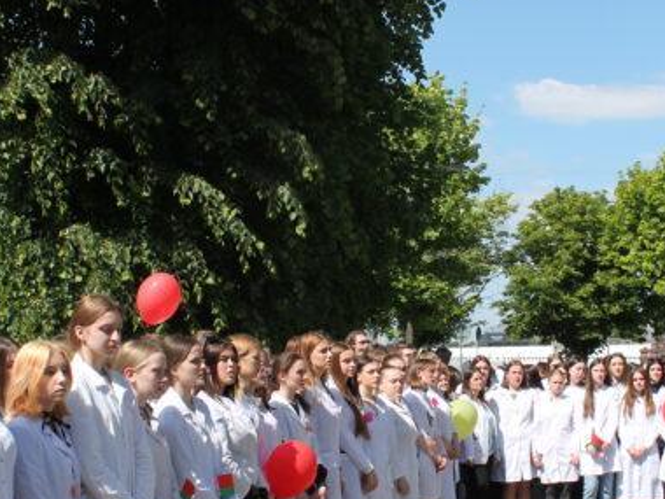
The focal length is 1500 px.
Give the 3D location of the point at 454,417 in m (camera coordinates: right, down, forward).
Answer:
(1.32, 1.82, 16.16)

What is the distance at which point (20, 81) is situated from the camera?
15952mm

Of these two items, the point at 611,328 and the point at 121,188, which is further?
the point at 611,328

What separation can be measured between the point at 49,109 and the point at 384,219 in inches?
252

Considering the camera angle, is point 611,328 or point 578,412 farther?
point 611,328

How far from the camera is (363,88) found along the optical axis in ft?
62.3

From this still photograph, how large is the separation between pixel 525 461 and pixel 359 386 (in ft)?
19.1

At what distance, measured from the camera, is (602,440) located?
17473 mm

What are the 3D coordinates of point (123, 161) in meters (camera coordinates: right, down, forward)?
(-2.32, -0.97, 16.65)

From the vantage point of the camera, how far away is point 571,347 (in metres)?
74.7

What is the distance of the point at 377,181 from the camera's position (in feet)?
63.5

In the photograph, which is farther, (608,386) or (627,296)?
(627,296)

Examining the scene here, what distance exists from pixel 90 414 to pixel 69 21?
412 inches

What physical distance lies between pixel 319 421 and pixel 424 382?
4.24 metres

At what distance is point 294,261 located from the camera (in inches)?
714

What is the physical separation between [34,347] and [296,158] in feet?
33.3

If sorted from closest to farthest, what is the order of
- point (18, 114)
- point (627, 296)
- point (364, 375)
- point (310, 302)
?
point (364, 375) → point (18, 114) → point (310, 302) → point (627, 296)

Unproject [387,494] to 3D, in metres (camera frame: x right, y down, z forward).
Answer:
(0.47, 2.08, 12.68)

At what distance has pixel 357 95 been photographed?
738 inches

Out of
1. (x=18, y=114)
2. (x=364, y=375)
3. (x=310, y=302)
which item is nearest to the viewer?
(x=364, y=375)

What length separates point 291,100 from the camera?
1763cm

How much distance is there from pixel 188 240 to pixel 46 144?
1907 mm

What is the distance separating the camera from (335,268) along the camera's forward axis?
1943 centimetres
